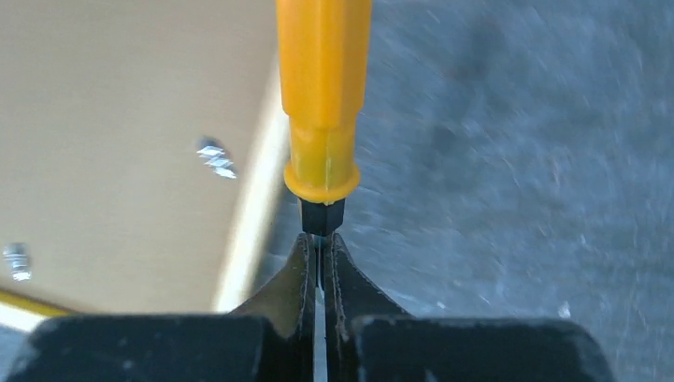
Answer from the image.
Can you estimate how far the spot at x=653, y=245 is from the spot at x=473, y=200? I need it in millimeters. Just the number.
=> 103
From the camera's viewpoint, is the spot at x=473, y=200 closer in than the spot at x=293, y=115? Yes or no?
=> No
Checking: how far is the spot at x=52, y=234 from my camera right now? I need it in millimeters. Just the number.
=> 224
